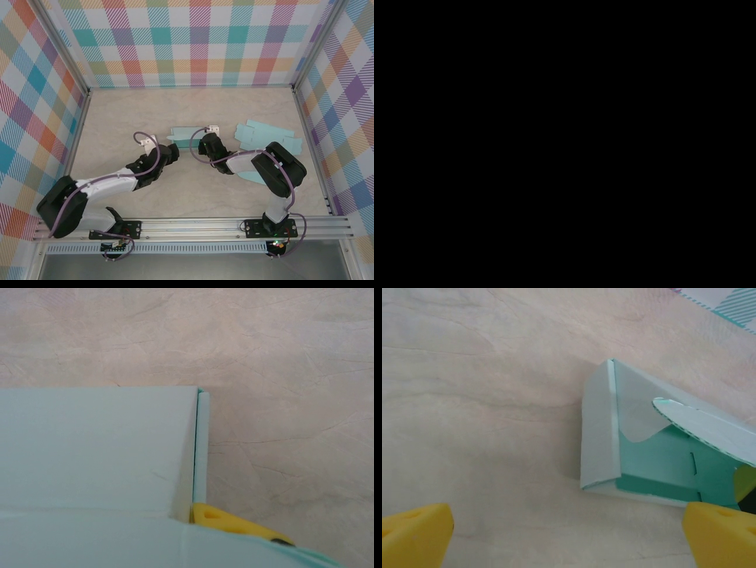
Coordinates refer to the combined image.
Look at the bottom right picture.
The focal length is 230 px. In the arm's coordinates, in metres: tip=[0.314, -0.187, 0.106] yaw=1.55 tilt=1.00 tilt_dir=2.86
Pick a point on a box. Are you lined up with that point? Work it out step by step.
Box: at (639, 454)
Where the gripper would land, going straight down: (519, 531)
Error right in the picture ≈ 0.111 m
Error up in the picture ≈ 0.071 m
Picture right, in the arm's axes = (cos(yaw), sin(yaw)) = (cos(1.55), sin(1.55)) = (0.021, 1.000)
Picture up, in the arm's axes = (-sin(yaw), cos(yaw)) = (-1.000, 0.021)
Move = error right × picture right + error up × picture up = 0.111 × (0.021, 1.000) + 0.071 × (-1.000, 0.021) = (-0.069, 0.112) m
Target = tip + move = (0.314, -0.187) + (-0.069, 0.112) = (0.245, -0.075) m
Length of the move = √((-0.069)² + 0.112²) = 0.132 m
Lined up (within 0.02 m)? 0.132 ≥ 0.02, so no
